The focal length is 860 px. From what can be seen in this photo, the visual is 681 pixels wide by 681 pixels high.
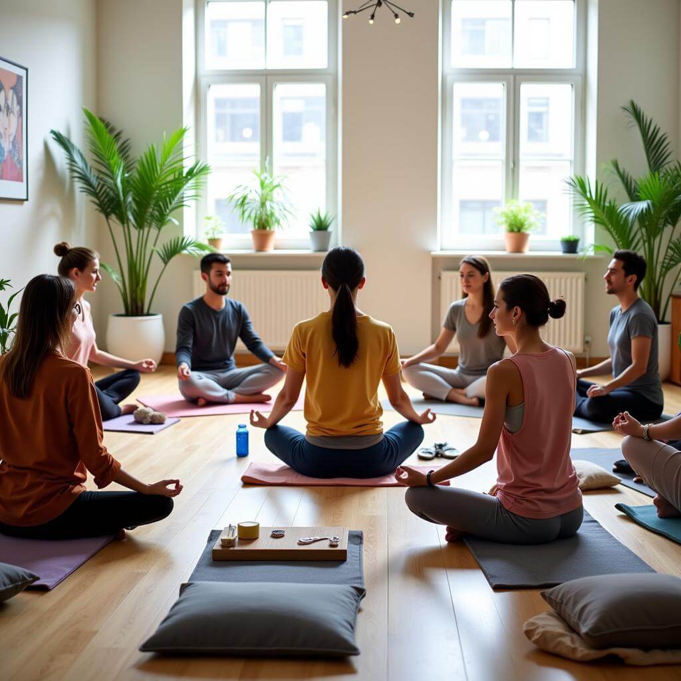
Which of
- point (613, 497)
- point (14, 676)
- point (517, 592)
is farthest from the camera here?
point (613, 497)

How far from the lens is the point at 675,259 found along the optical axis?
21.4ft

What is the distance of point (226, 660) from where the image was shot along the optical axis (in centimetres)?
208

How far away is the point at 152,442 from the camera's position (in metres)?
4.48

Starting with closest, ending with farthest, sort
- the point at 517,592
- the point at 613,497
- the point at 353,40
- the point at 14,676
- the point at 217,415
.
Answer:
the point at 14,676 < the point at 517,592 < the point at 613,497 < the point at 217,415 < the point at 353,40

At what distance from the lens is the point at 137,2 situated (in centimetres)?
718

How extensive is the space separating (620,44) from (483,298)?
2960mm

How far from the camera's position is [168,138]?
7051mm

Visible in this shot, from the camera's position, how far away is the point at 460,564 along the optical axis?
273cm

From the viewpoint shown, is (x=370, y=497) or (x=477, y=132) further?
(x=477, y=132)

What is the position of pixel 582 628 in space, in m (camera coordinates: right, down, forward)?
(0.59, 0.70, 2.10)

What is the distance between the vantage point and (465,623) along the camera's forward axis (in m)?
2.29

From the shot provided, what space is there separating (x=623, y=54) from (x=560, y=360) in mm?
5083

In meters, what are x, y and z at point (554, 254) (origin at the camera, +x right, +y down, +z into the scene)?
(1.77, -0.71, 7.12)

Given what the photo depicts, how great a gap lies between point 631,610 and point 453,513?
0.81 meters

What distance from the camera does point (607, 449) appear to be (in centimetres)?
429

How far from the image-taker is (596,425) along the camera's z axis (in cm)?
485

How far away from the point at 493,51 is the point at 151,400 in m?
4.23

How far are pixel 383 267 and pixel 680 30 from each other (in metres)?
3.05

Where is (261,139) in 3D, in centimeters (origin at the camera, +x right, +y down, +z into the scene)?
(-70, -177, 756)

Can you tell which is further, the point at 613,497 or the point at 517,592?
the point at 613,497

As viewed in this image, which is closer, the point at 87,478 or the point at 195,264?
the point at 87,478

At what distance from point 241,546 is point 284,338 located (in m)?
4.69
